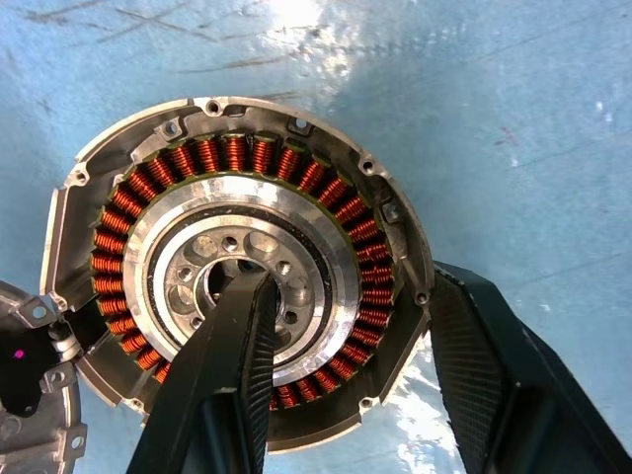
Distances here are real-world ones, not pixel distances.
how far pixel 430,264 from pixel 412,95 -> 50 mm
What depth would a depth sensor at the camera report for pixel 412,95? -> 112 mm
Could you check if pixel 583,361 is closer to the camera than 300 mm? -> yes
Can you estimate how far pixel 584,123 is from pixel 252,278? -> 102 mm
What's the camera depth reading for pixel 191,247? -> 99 mm
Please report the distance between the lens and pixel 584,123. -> 110 mm
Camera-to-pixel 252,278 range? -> 95 mm
